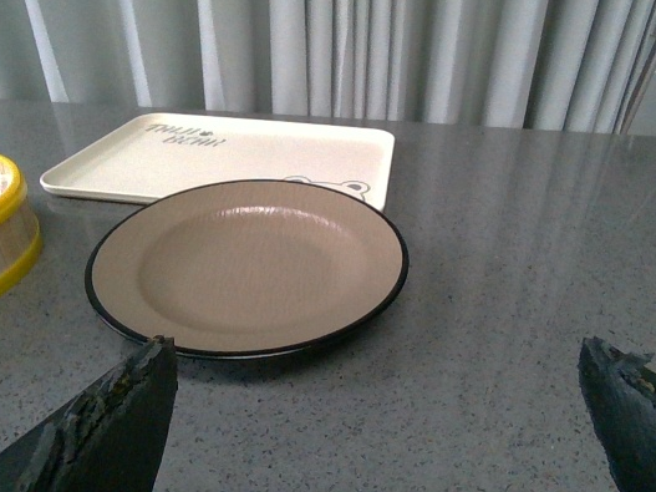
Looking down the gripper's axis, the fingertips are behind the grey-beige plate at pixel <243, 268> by 24.2 cm.
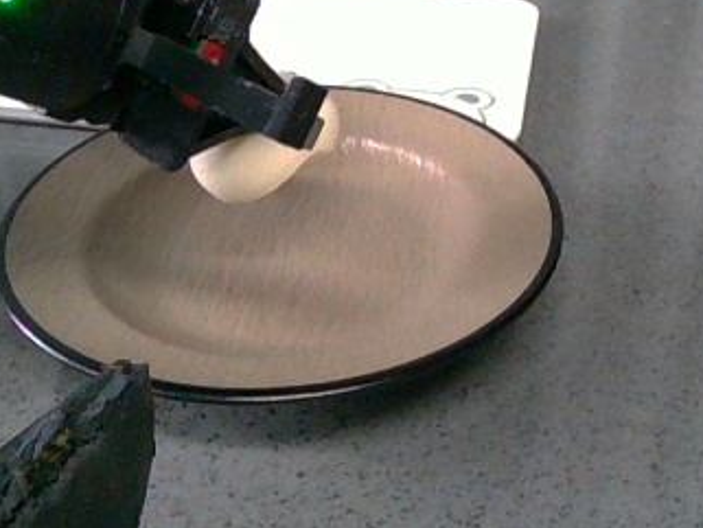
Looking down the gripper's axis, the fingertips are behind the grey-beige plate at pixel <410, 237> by 24.1 cm.
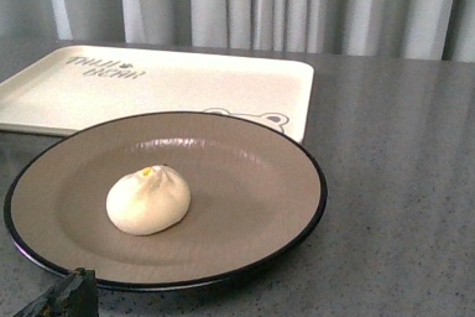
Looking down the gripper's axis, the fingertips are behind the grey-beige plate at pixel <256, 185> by 25.2 cm.
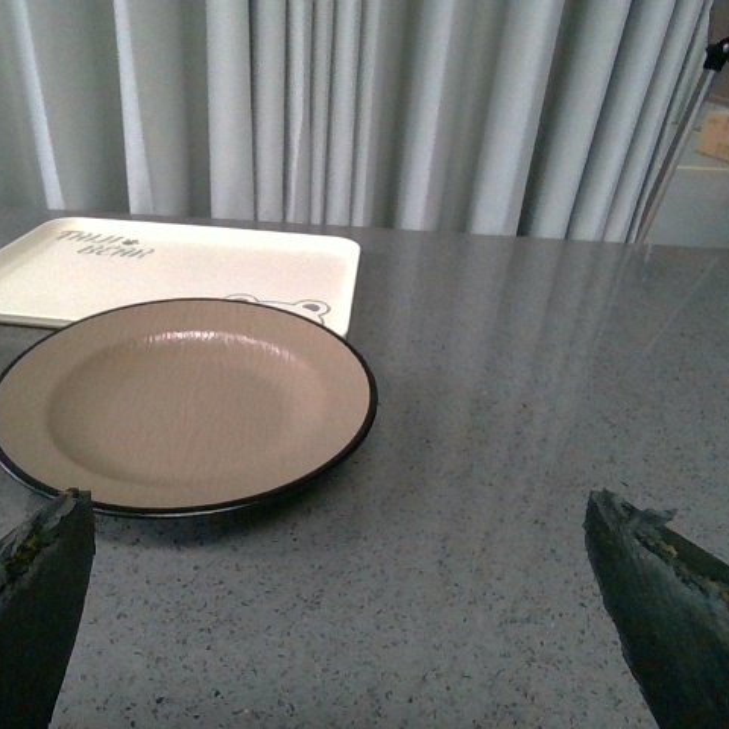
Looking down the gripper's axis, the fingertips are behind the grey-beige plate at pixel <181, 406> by 24.2 cm.
